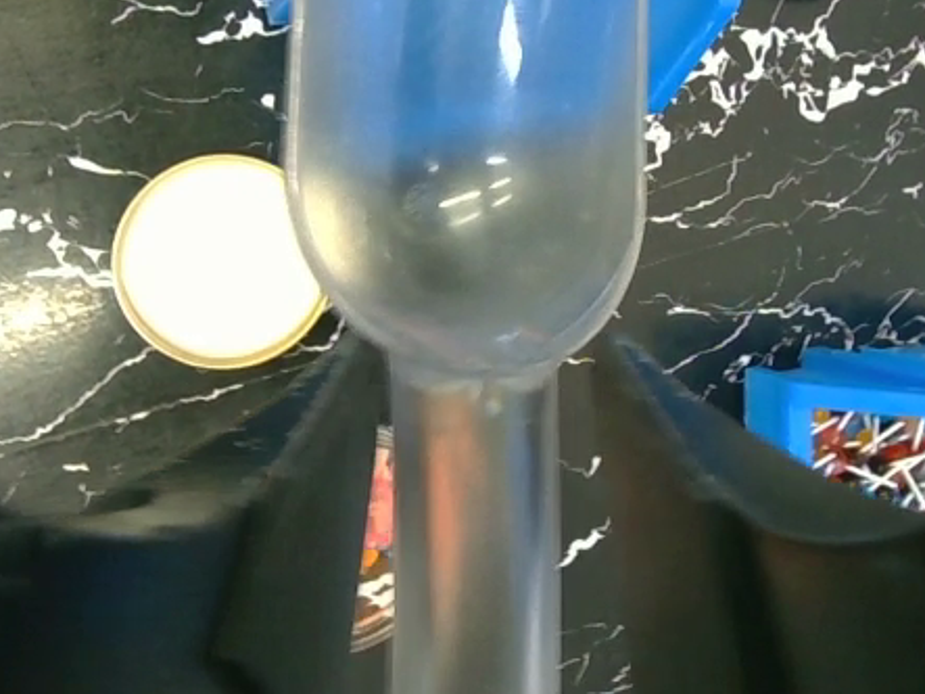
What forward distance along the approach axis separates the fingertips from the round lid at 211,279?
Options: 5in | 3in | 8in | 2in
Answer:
5in
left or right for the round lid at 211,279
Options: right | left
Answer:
left
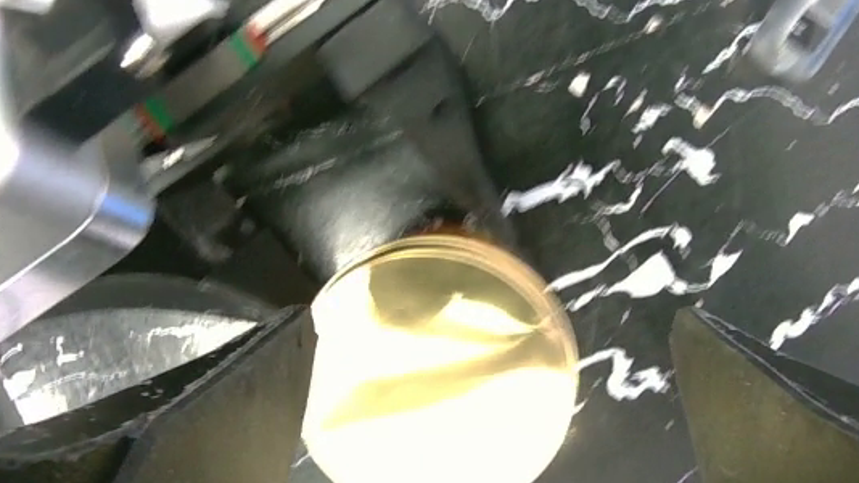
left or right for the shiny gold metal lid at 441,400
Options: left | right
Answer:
left
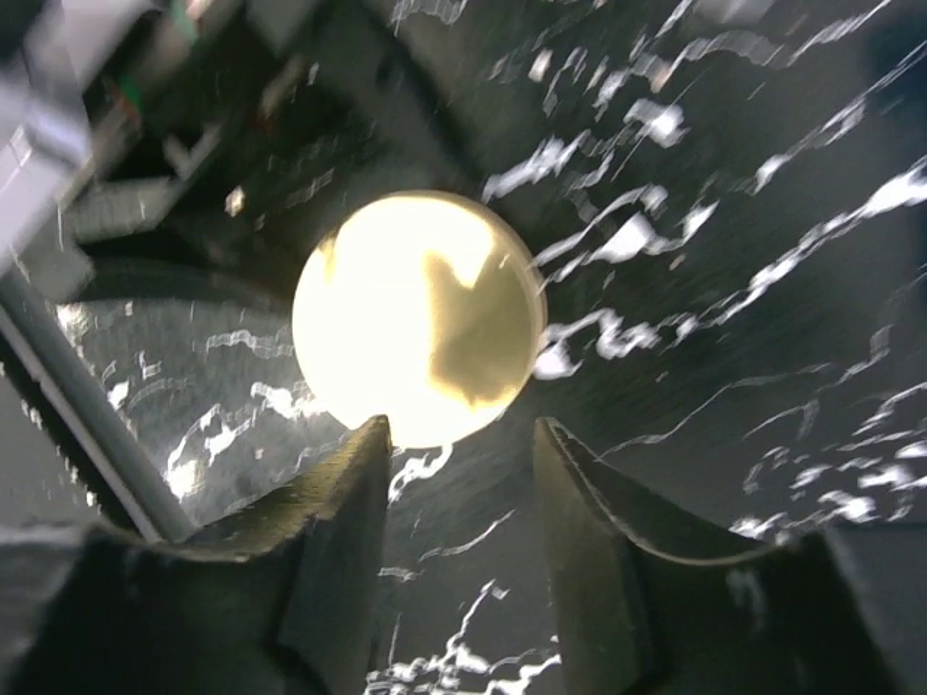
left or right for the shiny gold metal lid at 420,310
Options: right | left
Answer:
left
